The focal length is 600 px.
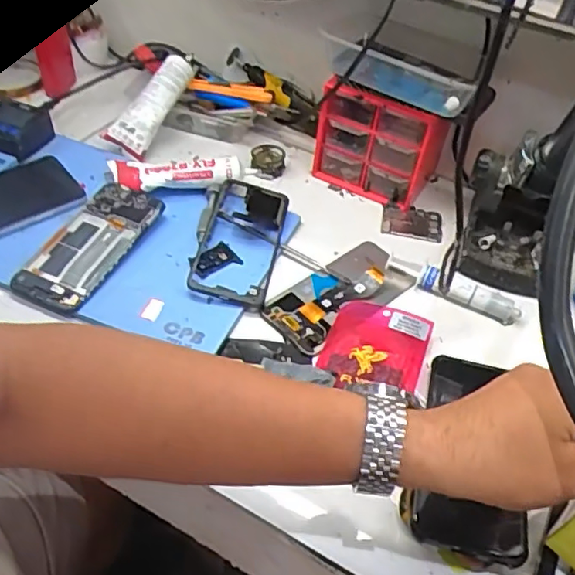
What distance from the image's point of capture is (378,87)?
1.895 feet

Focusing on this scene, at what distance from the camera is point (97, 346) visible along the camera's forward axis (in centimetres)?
34.3

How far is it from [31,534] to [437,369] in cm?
42.9

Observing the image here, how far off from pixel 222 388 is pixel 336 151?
16.18 inches

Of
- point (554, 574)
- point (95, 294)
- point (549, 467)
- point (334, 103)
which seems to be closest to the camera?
point (549, 467)

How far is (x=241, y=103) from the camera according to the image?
0.74 metres

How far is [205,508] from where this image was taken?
463 mm

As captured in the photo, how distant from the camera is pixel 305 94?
2.429 ft

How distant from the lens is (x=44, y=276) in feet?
1.81

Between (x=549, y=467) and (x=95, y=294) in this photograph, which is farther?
(x=95, y=294)

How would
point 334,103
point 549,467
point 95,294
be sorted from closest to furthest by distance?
point 549,467, point 95,294, point 334,103

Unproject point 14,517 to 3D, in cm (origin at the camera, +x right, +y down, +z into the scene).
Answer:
(-27.2, 22.9, 59.3)

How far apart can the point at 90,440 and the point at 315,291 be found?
11.12 inches

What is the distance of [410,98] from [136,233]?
11.73 inches

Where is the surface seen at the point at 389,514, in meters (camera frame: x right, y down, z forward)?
(0.072, 0.160, 0.422)

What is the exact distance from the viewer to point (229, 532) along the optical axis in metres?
0.47

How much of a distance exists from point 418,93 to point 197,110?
0.32 m

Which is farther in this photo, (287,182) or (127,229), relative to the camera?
(287,182)

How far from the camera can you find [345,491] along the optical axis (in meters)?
0.42

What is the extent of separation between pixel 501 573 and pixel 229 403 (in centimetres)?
23.1

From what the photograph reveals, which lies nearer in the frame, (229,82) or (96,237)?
(96,237)

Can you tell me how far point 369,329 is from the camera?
1.754 ft

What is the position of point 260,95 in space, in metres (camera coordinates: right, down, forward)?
(-0.034, -0.239, 0.741)
